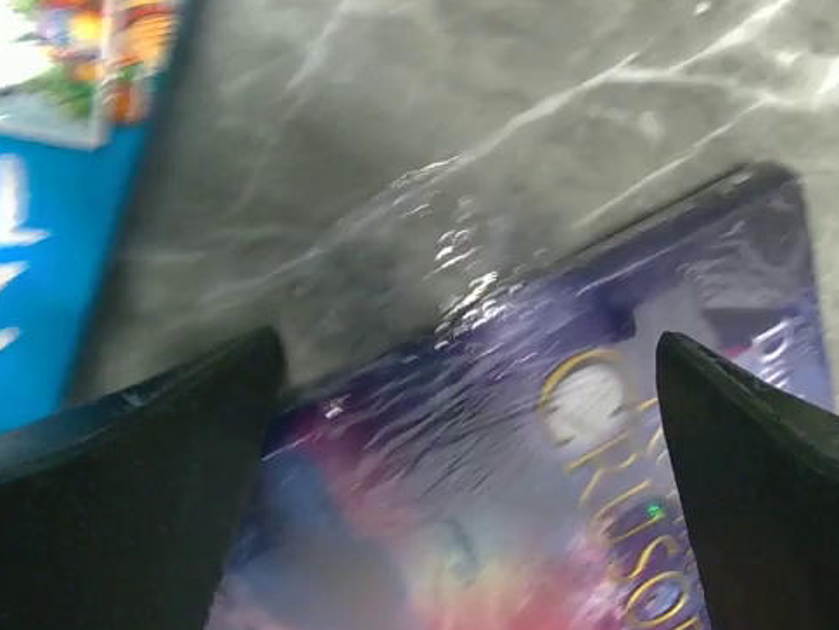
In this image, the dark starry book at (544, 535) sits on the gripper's right.
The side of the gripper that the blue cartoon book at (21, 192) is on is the left.
